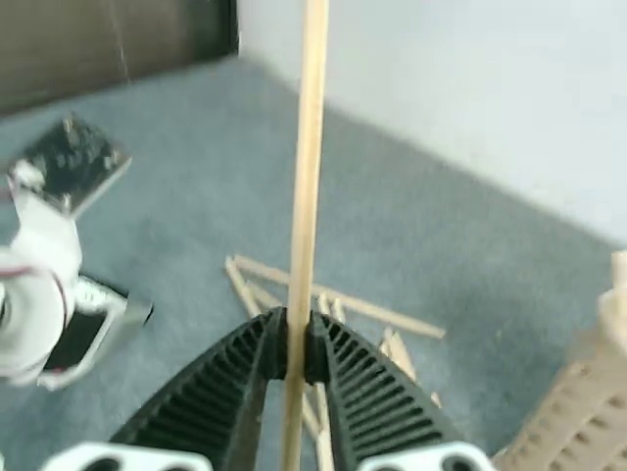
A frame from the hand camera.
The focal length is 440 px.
**Question:** Taking 40cm as the threshold, is the point at (67,358) beyond it from the camera?
**Answer:** no

**Question:** Which one is more in the foreground, the point at (543,436) or the point at (241,322)?
**Answer:** point at (543,436)

**Question:** How far is the point at (155,447) from me, looking through this camera, in cm? Leave out the unit.
**Answer:** 7.6

**Question:** Which is closer to the camera if you compare the point at (105,220) and the point at (401,356)?
**Answer:** point at (401,356)

**Question:** The point at (553,299): more than 90cm from the lens or not?
**Answer:** no

**Question:** I'm wondering how far the point at (105,220) is from the point at (67,358). Use cm. Leave out the unit.
**Answer:** 20.3

